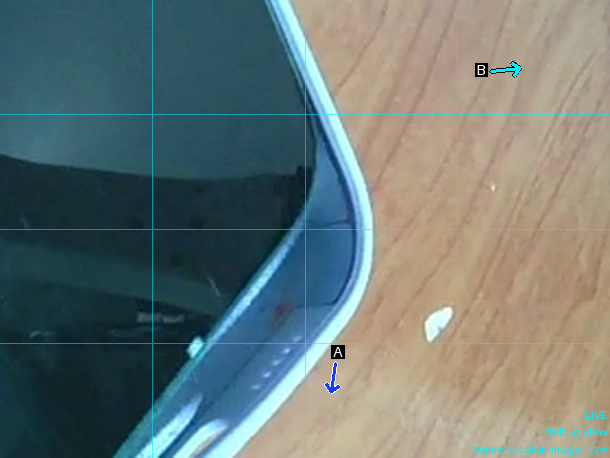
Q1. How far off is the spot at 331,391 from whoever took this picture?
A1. around 0.123 metres

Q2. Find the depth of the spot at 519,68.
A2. around 0.166 metres

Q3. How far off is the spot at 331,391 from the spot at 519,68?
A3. around 0.076 metres

